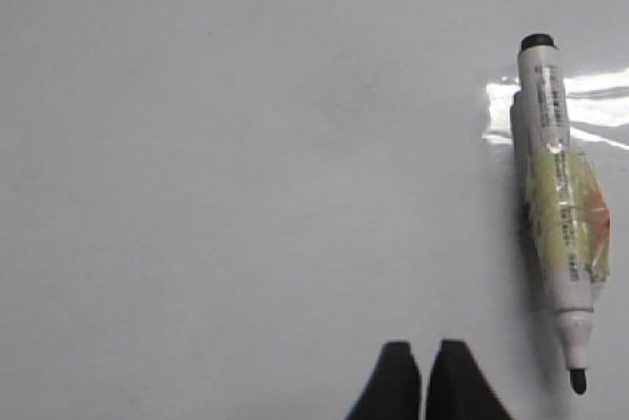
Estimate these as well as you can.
Q1. Tell me the sideways offset of the marker at column 559, row 218 relative to the end effector. No need to be exact.
A1. 47 mm to the right or so.

Q2. How far does the arm still need to advance before the fingertips are even with the marker at column 559, row 218? No need to be exact.
A2. That'd be 126 mm.

